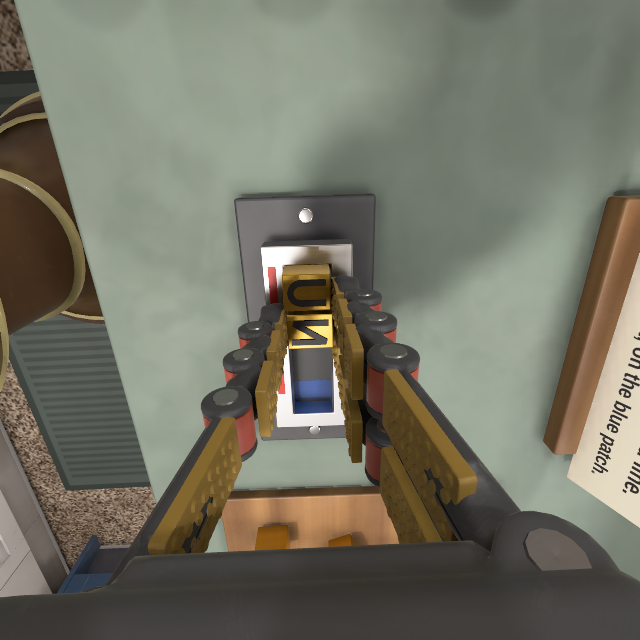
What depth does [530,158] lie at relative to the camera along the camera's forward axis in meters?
0.180

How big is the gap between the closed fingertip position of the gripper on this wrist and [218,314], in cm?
6.8

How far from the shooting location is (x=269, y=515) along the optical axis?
0.858 ft

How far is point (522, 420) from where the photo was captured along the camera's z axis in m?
0.242

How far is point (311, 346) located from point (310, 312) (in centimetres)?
1.7

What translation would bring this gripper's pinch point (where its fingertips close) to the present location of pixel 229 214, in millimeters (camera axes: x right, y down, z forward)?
(-42, -62, 19)

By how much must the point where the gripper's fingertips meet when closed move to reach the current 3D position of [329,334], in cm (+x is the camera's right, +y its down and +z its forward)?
(0.9, 0.0, 0.6)

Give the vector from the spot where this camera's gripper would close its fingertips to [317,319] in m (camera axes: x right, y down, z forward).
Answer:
(0.003, -0.007, 0.003)

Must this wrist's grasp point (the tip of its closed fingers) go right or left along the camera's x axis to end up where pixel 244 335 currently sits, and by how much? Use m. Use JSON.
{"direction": "left", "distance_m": 0.027}

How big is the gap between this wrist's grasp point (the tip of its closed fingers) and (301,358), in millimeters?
46

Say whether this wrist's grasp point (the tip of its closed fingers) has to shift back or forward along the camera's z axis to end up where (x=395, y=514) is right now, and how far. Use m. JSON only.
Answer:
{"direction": "back", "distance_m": 0.070}

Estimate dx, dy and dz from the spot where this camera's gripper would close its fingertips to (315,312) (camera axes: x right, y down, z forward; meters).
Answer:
(0.002, -0.011, 0.004)

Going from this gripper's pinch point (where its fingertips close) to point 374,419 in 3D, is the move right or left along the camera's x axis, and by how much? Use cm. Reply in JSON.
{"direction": "right", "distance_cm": 2.2}

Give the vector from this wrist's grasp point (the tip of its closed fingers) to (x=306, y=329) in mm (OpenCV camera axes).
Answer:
(-2, -3, 3)

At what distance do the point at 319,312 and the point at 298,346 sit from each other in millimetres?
20

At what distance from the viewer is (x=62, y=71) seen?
0.162 meters

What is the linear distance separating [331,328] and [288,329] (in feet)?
0.067

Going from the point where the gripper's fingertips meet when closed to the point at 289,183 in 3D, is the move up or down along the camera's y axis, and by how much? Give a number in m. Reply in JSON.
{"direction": "up", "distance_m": 0.076}

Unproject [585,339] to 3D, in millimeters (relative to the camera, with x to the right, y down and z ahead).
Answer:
(150, 11, 205)

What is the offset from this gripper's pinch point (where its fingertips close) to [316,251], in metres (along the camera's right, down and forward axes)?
(0.003, -0.040, 0.006)
